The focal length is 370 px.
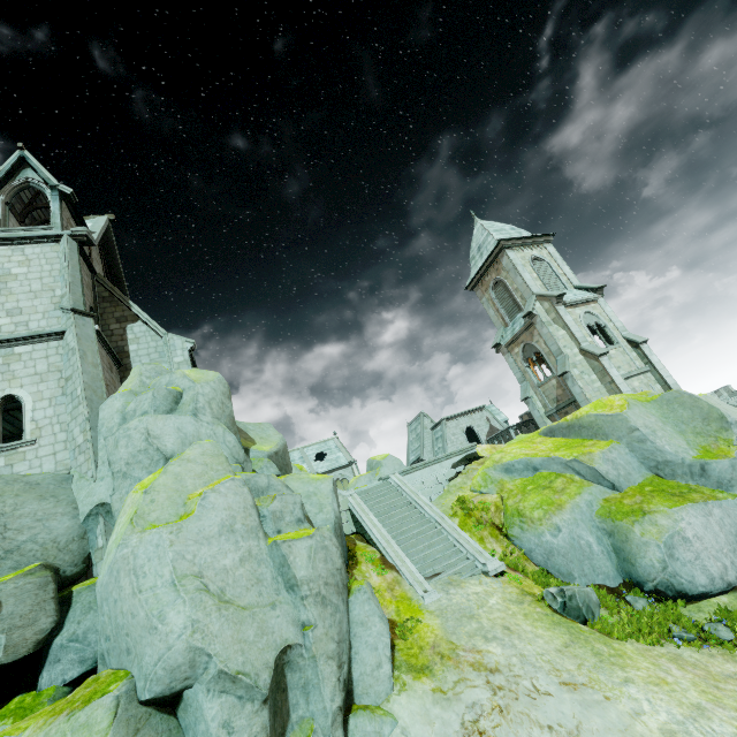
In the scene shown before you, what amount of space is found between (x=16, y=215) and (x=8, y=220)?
1.93 metres

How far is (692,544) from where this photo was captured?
12312mm

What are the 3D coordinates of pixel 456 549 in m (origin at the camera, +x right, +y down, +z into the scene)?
(3.32, 6.84, 13.89)

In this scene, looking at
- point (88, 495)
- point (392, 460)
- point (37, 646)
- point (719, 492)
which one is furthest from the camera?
point (392, 460)

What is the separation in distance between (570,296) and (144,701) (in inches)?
1153

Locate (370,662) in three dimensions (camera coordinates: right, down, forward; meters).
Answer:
(0.04, 7.07, 8.86)

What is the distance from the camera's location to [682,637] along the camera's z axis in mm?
10375

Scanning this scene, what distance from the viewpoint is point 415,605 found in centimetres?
1159

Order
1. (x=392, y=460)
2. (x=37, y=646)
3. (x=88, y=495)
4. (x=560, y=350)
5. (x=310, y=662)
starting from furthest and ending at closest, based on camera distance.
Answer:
(x=392, y=460) → (x=560, y=350) → (x=88, y=495) → (x=37, y=646) → (x=310, y=662)

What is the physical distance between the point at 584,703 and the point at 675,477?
35.1ft

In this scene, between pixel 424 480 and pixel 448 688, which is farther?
pixel 424 480

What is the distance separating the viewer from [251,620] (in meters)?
7.20

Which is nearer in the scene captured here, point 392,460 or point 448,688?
point 448,688

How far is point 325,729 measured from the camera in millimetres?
7258

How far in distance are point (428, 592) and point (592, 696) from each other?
4.74 m

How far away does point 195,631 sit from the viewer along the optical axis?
641 cm

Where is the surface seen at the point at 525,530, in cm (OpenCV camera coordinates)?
(616, 634, 1444)

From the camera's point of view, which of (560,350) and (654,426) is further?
(560,350)

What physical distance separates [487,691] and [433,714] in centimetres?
137

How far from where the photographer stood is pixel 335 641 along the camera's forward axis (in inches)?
322

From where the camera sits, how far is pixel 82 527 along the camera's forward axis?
10.9 metres

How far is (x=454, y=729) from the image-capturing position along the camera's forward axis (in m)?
7.91

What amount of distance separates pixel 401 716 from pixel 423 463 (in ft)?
40.1
